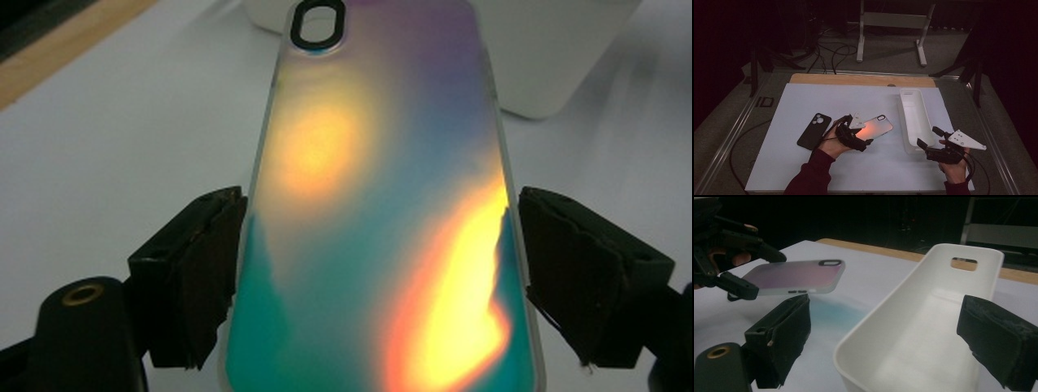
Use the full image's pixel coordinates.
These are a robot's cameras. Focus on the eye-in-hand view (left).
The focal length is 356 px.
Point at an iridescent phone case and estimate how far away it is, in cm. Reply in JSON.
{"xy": [384, 213], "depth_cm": 8.2}
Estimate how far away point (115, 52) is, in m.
0.309
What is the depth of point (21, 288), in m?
0.203
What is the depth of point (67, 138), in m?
0.261
